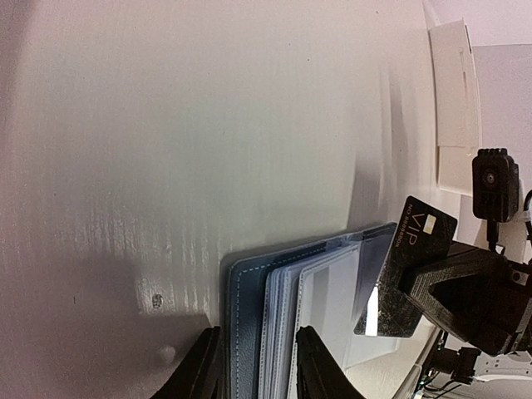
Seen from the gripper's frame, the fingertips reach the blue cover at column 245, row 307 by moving 4 millimetres left, 6 millimetres up and 11 millimetres forward.
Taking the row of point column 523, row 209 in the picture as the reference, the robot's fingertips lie below it.
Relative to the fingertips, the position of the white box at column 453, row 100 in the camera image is higher.
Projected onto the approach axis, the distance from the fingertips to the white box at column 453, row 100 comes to 273 millimetres.
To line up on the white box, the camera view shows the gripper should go up.
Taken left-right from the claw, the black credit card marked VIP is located 91 millimetres right.
